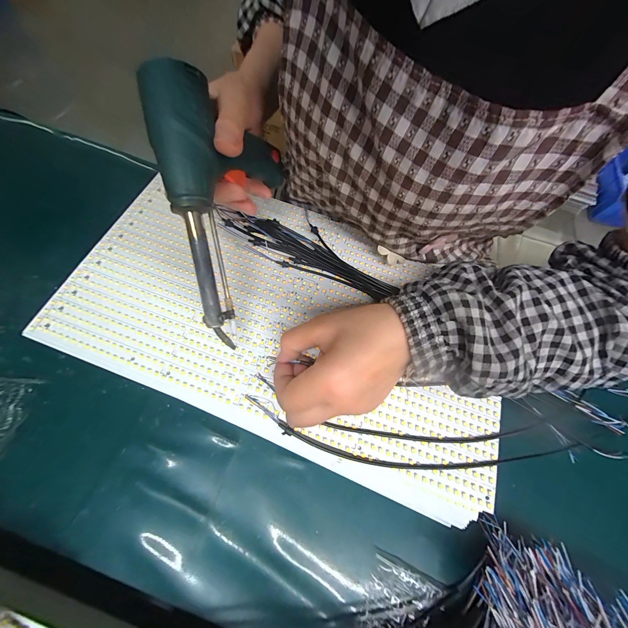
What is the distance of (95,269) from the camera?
264 millimetres

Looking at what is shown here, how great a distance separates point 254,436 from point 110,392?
5.63 inches

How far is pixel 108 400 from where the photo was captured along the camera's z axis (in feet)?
0.814

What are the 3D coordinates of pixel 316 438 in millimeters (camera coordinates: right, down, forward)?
(2, 105, 223)

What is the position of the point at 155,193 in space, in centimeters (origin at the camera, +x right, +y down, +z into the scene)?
(-18.2, -13.8, 30.3)

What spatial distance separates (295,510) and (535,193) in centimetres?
30.4

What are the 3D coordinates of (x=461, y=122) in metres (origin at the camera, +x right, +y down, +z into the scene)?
(0.086, -0.111, 0.154)

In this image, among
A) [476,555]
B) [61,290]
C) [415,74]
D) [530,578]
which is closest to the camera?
[415,74]

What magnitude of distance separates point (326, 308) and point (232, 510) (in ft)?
0.643

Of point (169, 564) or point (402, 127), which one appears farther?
point (169, 564)

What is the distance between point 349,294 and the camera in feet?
0.909

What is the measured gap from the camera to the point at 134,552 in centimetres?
20.6

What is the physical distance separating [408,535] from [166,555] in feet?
0.644

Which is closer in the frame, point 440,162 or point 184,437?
point 440,162

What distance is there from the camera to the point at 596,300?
0.667ft

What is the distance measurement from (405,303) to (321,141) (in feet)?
0.465

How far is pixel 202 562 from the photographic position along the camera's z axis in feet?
0.682

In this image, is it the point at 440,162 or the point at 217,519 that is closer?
the point at 440,162

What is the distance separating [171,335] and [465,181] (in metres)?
0.264

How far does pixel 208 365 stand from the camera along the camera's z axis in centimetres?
23.9

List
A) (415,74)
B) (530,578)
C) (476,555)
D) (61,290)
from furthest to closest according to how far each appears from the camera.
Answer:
1. (61,290)
2. (476,555)
3. (530,578)
4. (415,74)

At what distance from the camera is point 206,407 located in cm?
22.8

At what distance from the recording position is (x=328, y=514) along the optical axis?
0.225m
